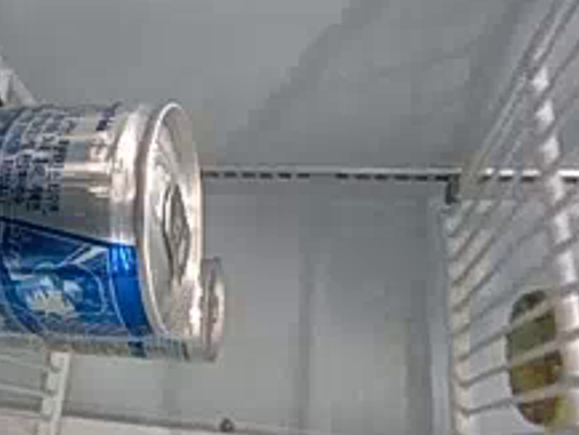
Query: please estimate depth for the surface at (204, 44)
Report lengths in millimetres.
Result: 305 mm
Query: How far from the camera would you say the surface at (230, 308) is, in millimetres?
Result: 446 mm
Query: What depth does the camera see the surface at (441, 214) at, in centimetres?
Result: 44.8 cm
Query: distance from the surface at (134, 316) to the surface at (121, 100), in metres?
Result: 0.269 m
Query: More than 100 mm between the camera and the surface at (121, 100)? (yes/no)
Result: yes
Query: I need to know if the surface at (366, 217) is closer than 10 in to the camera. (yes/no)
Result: no
